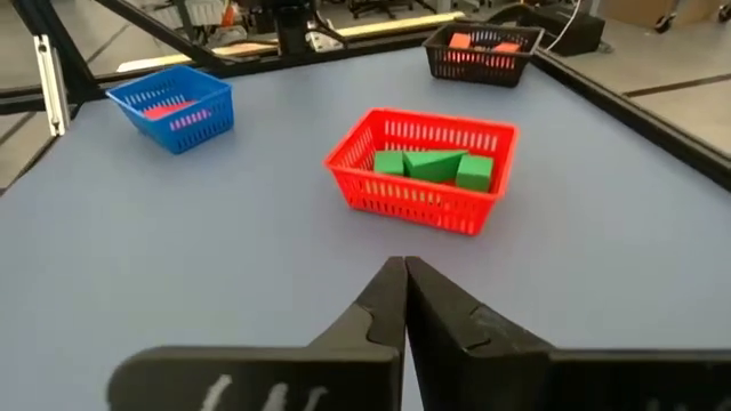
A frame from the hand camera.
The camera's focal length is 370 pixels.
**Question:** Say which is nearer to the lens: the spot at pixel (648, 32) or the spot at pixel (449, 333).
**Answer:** Going with the spot at pixel (449, 333).

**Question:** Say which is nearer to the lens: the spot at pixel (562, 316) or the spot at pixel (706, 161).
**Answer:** Going with the spot at pixel (562, 316).

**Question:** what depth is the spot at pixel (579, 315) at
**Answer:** 10.1 in from the camera.

